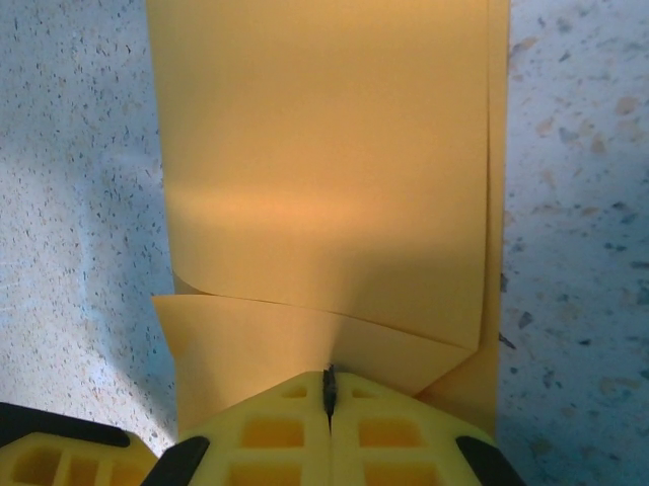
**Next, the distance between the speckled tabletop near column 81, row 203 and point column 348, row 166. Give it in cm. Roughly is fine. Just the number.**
14

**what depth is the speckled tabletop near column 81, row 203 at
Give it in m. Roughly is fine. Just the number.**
0.17

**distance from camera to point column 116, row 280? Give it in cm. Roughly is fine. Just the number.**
16

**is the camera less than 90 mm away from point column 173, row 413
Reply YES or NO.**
NO

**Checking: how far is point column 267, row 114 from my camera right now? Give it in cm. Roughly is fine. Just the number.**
9

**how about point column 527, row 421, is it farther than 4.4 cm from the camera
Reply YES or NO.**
YES

